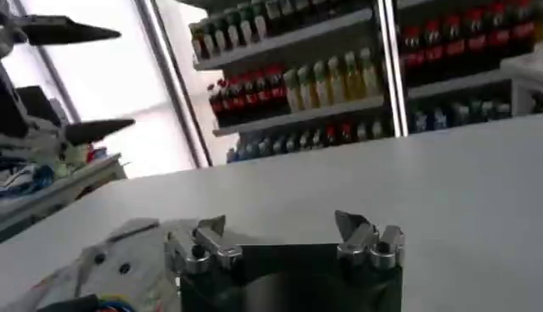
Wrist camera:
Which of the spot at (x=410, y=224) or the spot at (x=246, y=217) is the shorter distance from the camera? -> The spot at (x=410, y=224).
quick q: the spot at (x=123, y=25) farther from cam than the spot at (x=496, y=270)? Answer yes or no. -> Yes.
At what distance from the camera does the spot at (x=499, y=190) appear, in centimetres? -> About 32.2 cm.
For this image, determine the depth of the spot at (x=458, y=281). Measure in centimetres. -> About 23.0 cm.
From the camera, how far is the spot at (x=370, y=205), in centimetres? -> About 36.7 cm.
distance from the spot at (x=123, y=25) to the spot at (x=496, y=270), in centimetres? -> About 266.0 cm.
